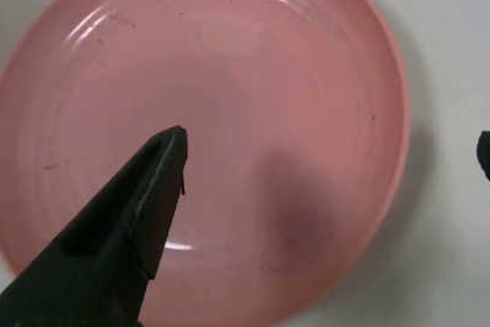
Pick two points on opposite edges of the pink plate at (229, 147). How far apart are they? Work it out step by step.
Real size ≈ 18.6 cm
Edge pixels: (23, 38), (378, 226)
Size in the image = √((378 - 23)² + (226 - 38)²) = 402 px
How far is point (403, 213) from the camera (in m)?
0.174
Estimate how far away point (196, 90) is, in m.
0.200
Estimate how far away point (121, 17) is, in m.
0.204
